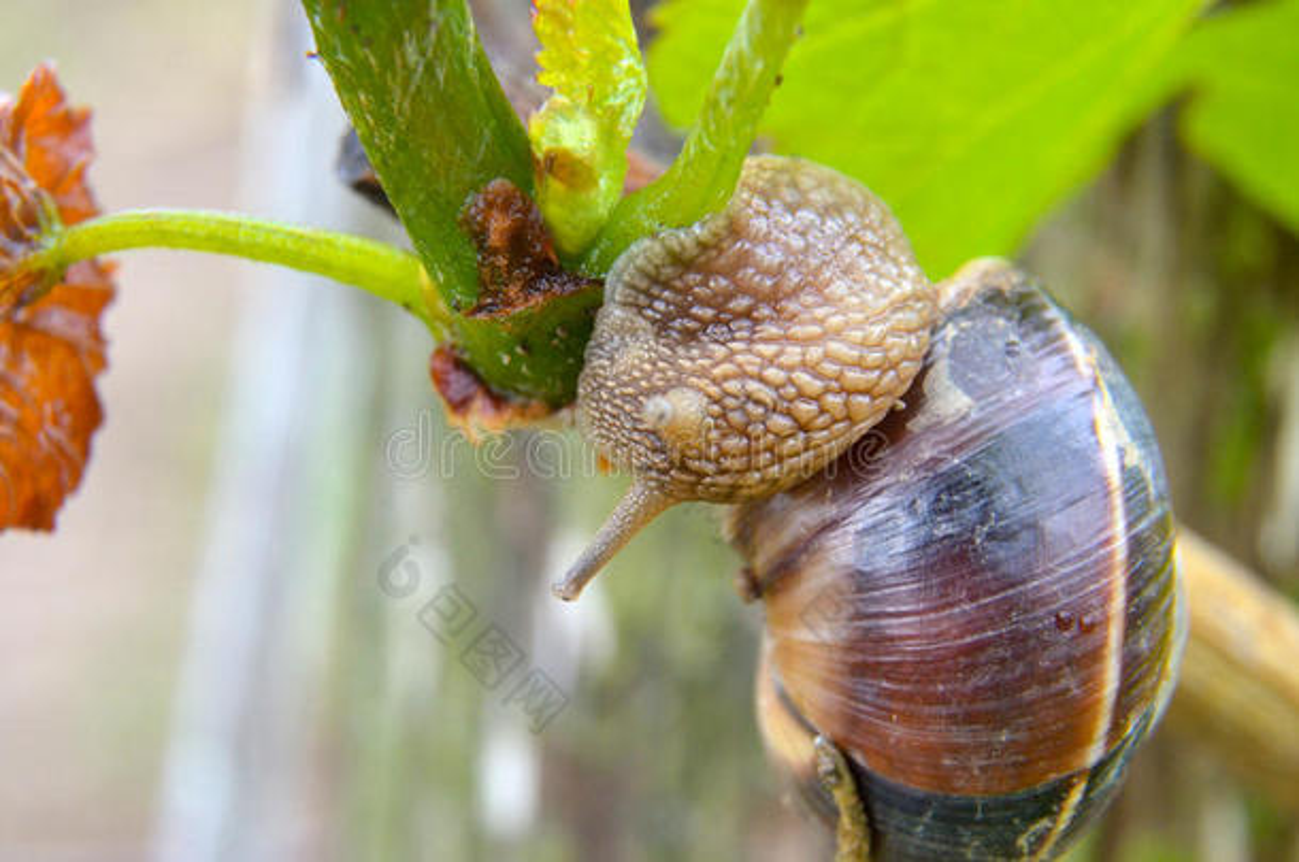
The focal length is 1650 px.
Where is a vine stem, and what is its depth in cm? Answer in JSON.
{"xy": [250, 243], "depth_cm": 9.1}
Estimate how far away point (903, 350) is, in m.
0.10
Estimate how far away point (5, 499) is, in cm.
10.0
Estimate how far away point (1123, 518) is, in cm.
9.6
